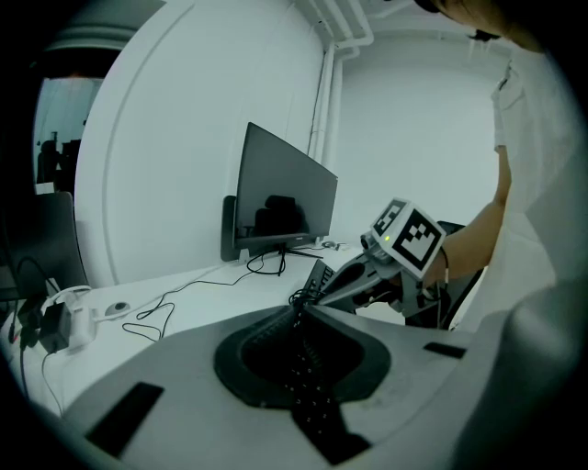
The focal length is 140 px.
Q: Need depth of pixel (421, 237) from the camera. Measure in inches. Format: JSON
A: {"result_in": 5}
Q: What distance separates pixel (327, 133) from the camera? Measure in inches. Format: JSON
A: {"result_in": 38}
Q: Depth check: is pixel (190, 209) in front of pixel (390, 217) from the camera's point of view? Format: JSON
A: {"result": false}
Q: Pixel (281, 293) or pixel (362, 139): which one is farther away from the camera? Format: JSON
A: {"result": "pixel (362, 139)"}
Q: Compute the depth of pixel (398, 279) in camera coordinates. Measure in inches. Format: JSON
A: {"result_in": 6}
